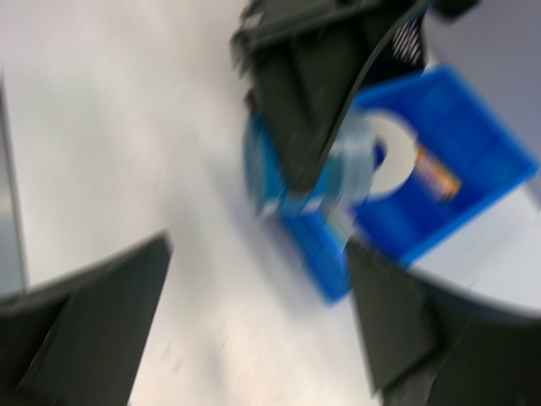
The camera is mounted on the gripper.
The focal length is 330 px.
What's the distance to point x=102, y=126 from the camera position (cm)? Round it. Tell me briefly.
39 centimetres or so.

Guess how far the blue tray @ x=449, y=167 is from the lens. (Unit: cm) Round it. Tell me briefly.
Around 45 centimetres.

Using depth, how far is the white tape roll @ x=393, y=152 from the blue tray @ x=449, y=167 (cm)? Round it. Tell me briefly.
That's roughly 10 centimetres.

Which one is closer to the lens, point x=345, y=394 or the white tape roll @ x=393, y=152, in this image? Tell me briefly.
The closer one is point x=345, y=394.

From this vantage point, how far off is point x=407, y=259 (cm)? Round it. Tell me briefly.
Roughly 32 centimetres from the viewpoint.

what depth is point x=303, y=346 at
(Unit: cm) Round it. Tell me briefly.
Around 34 centimetres.

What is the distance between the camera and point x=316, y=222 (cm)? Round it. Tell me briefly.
Point x=316, y=222 sits about 32 centimetres away.

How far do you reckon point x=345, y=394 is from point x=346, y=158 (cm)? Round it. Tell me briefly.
Just about 26 centimetres.

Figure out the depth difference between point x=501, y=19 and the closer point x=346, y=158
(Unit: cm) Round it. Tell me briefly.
Depth difference is 34 centimetres.

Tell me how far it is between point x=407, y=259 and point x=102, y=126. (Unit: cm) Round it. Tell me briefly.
Estimated: 37 centimetres.

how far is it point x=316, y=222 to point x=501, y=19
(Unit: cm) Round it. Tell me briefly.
I'd say 50 centimetres.

